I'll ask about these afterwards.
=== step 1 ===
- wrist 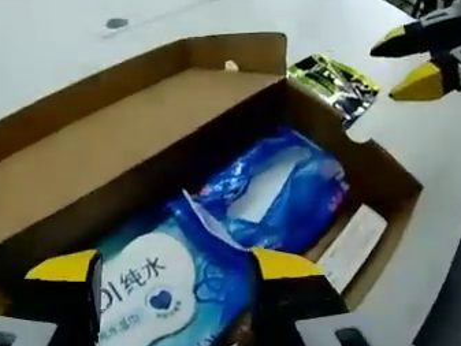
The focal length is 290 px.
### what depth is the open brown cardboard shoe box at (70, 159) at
The open brown cardboard shoe box at (70, 159) appears at a camera distance of 20.2 cm.

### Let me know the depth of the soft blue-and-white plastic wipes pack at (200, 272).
The soft blue-and-white plastic wipes pack at (200, 272) lies at roughly 19.8 cm from the camera.

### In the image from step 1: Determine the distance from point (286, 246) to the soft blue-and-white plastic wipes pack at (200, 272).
Straight-line distance, point (286, 246) to the soft blue-and-white plastic wipes pack at (200, 272): 6.4 cm.

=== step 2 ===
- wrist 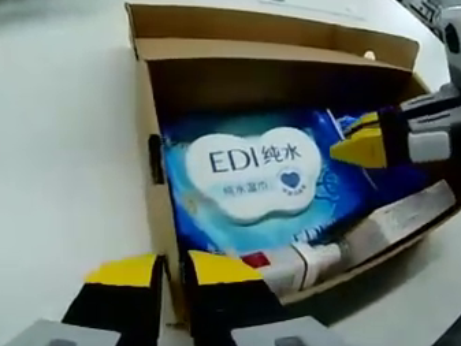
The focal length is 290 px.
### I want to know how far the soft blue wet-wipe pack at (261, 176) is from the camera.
The distance between the lens and the soft blue wet-wipe pack at (261, 176) is 21.4 cm.

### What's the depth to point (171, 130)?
The camera is separated from point (171, 130) by 21.7 cm.

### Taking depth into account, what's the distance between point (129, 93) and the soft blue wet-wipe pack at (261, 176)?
A straight line from point (129, 93) to the soft blue wet-wipe pack at (261, 176) would be 15.8 cm long.

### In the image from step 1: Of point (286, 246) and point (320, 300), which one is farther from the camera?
Ranking point (320, 300) and point (286, 246) by depth, the farther comes out as point (286, 246).

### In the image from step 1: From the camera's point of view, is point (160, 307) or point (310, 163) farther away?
Seen from the camera, of point (310, 163) and point (160, 307) the further one is point (310, 163).

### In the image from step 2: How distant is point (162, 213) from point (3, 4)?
The actual distance between point (3, 4) and point (162, 213) is close to 48.5 cm.

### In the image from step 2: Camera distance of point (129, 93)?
Point (129, 93) appears at a camera distance of 26.8 cm.

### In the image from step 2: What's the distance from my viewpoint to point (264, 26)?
The distance between the camera and point (264, 26) comes out to 33.2 cm.

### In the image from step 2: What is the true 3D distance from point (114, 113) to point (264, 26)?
Point (264, 26) lies at a distance from point (114, 113) of about 21.8 cm.

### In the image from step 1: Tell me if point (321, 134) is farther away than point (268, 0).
no

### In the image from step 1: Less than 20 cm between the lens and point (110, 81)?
no

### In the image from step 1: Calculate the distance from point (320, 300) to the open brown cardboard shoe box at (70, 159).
The direct distance between point (320, 300) and the open brown cardboard shoe box at (70, 159) works out to 20.0 cm.

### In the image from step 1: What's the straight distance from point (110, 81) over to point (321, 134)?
Point (321, 134) lies at a distance from point (110, 81) of about 22.2 cm.

